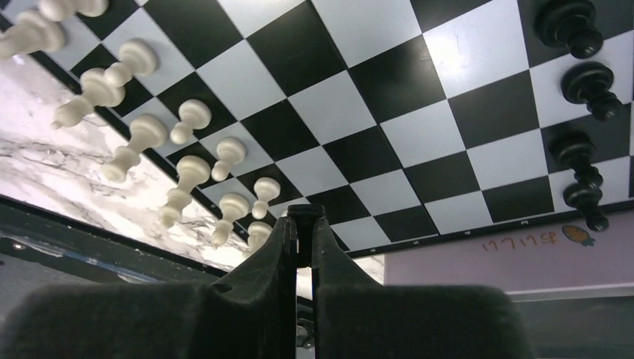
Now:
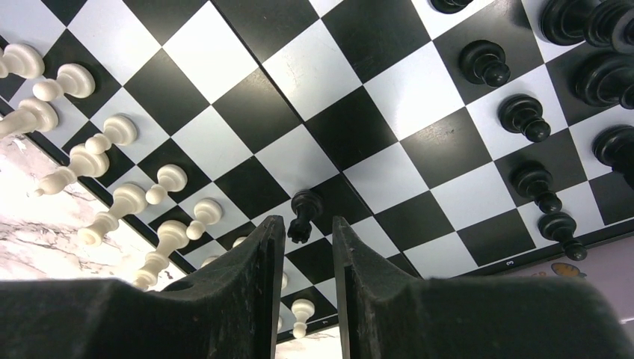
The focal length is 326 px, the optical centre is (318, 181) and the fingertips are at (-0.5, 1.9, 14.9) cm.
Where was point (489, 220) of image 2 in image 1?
[517, 183]
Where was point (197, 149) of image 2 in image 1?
[225, 86]
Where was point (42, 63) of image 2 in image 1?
out of view
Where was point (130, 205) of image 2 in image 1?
[150, 139]
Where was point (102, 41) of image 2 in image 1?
out of view
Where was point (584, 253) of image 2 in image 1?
[605, 225]
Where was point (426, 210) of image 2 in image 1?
[457, 168]
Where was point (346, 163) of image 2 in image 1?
[385, 116]
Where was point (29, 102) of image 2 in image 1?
[30, 15]
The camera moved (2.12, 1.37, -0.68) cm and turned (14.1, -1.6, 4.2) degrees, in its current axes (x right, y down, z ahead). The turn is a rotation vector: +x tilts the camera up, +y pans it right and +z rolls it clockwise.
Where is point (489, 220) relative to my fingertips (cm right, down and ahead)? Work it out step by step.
Match in image 1: (517, 183)
Lens distortion: small
Corrected for the turn = (517, 183) rotated by (-14.1, 1.6, -4.2) degrees = (538, 250)
Parallax in x = 538 - 489 = 49 px
Pixels from centre = 538 - 318 = 220 px
Depth = (focal length * move right - pixels from centre * move ahead) / parallax = (326 * 2.12 - 220 * (-0.68)) / 49 = (691.12 - (-149.6)) / 49 = 840.72 / 49 = 17.2 cm
Right of the camera = (x - centre x) * depth / focal length = (489 - 318) * 17.2 / 326 = 9.0 cm
Down from the camera = (y - centre y) * depth / focal length = (220 - 181) * 17.2 / 326 = 2.1 cm
Offset = (right, down, depth) - fingertips = (9.0, 2.1, 17.2) - (-0.5, 1.9, 14.9) = (9.5, 0.2, 2.3) cm
Would closing now pinch that exact spot? no
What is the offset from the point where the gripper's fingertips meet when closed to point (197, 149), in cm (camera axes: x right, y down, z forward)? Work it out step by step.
Match in image 1: (225, 86)
Lens distortion: small
Corrected for the turn = (225, 86) rotated by (-14.1, 1.6, -4.2) degrees = (234, 175)
Parallax in x = 234 - 197 = 37 px
Pixels from centre = 234 - 318 = -84 px
Depth = (focal length * move right - pixels from centre * move ahead) / parallax = (326 * 2.12 - (-84) * (-0.68)) / 37 = (691.12 - 57.12) / 37 = 634 / 37 = 17.1 cm
Right of the camera = (x - centre x) * depth / focal length = (197 - 318) * 17.1 / 326 = -6.3 cm
Down from the camera = (y - centre y) * depth / focal length = (149 - 181) * 17.1 / 326 = -1.7 cm
Offset = (right, down, depth) - fingertips = (-6.3, -1.7, 17.1) - (-0.5, 1.9, 14.9) = (-5.8, -3.6, 2.2) cm
Would closing now pinch that exact spot? no
